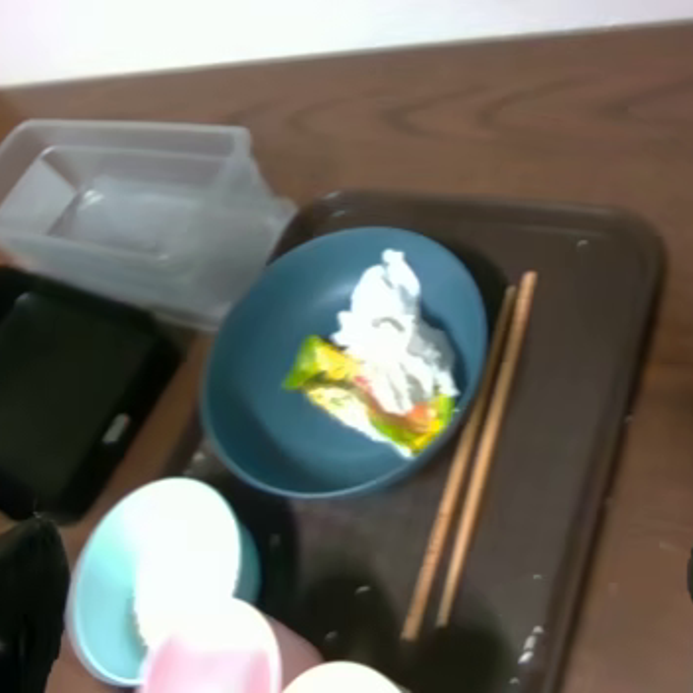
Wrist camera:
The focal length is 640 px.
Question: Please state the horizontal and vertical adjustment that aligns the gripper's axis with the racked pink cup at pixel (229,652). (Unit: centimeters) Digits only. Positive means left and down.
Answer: (7.2, 20.8)

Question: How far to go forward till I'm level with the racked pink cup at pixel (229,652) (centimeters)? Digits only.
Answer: 15.3

